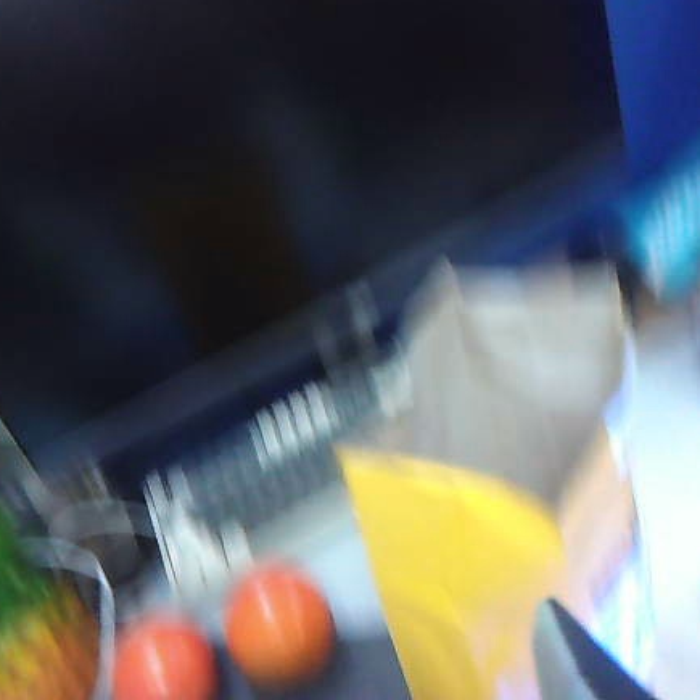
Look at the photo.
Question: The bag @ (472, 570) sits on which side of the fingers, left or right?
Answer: right

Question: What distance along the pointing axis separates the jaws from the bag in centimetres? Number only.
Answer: 15.3

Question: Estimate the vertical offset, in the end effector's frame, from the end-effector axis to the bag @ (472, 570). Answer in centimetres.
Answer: 16.3 down

